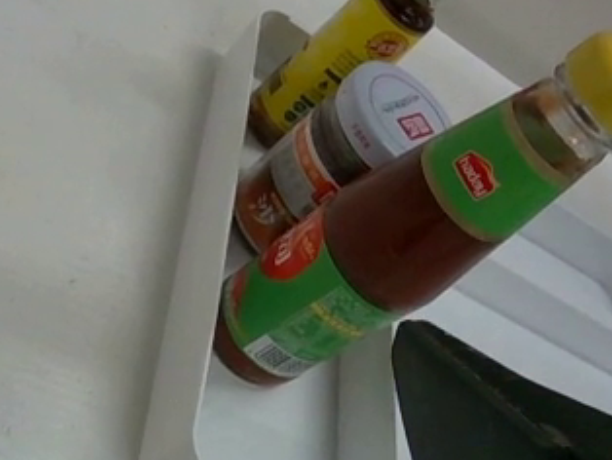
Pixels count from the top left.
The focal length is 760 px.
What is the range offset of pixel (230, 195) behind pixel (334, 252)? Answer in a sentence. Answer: It's 1.8 inches deeper.
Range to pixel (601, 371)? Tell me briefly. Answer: 20.7 inches from the camera.
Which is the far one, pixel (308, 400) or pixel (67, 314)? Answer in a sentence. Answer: Pixel (308, 400) lies farther out.
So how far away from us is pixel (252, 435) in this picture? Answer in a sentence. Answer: It's about 12.5 inches away.
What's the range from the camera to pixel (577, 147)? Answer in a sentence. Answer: It's roughly 9.3 inches from the lens.
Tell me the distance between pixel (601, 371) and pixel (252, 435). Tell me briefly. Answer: Roughly 11.7 inches.
